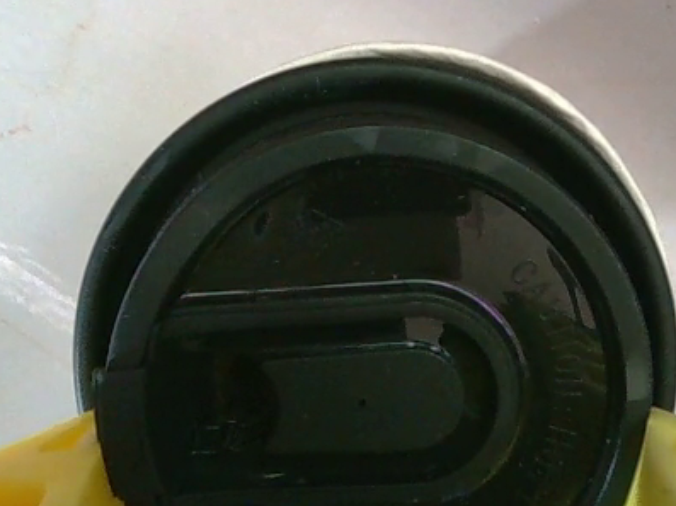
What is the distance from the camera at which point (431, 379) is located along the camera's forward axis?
0.084 meters

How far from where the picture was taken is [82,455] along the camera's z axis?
82 millimetres

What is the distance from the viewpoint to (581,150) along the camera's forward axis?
8.8 cm

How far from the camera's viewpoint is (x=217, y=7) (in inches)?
7.96

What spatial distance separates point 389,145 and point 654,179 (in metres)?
0.158

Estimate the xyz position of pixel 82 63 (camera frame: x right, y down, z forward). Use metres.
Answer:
(-0.078, -0.058, 0.206)

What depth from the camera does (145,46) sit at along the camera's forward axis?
8.05 inches

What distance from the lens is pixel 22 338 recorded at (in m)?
0.219

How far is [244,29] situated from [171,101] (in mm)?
32

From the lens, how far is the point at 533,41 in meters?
0.202

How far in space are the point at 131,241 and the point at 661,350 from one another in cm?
7.3

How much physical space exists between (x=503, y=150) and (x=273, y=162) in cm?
2.9

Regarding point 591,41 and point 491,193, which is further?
point 591,41

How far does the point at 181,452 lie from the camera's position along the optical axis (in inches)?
3.41

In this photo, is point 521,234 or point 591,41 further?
point 591,41

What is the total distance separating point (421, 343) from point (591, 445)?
0.026 metres

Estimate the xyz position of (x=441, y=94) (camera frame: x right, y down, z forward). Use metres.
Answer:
(0.014, -0.021, 0.088)

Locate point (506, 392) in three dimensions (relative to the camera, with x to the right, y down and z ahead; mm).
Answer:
(21, 17, 83)

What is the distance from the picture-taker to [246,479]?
0.087m

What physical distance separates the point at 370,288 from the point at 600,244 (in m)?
0.029
